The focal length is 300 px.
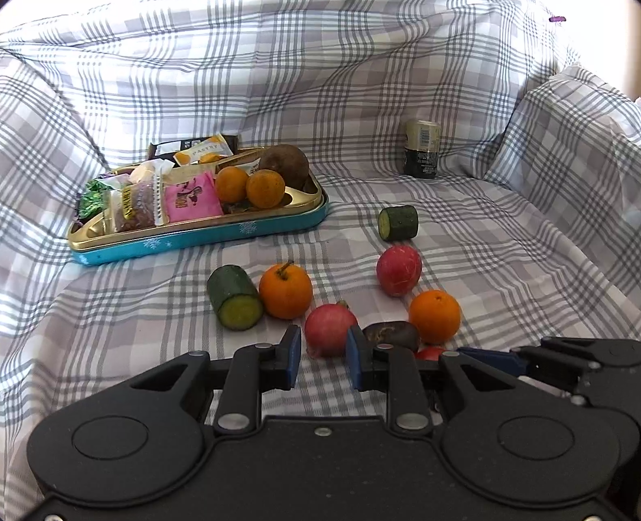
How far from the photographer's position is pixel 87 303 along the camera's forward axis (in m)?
0.221

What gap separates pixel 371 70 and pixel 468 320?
1.283 ft

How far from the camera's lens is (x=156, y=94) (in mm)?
338

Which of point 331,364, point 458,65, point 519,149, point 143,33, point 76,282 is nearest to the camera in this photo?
point 331,364

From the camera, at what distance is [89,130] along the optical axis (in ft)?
1.119

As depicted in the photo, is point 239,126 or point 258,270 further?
point 239,126

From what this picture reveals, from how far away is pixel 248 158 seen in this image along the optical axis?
39.7 centimetres

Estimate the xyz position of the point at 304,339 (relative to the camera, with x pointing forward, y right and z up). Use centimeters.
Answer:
(21.7, -1.2, -5.8)

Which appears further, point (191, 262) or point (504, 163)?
point (504, 163)

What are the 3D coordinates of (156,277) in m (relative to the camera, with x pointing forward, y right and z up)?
(0.255, -0.154, -0.015)

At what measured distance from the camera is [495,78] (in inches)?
15.02

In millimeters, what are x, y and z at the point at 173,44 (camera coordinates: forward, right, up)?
(329, -223, 325)

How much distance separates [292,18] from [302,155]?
0.788ft

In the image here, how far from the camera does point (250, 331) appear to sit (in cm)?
21.9

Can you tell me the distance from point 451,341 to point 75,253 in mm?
377

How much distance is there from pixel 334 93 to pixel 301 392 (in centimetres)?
41.9

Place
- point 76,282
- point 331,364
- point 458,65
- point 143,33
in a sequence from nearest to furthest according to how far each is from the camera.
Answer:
point 331,364 < point 76,282 < point 143,33 < point 458,65

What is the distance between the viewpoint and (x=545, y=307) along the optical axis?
0.812 feet

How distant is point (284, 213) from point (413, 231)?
136 millimetres

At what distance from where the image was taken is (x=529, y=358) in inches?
5.75

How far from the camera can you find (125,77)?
0.301 metres

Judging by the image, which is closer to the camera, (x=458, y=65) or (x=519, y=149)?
(x=458, y=65)

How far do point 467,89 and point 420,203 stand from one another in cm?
23.7
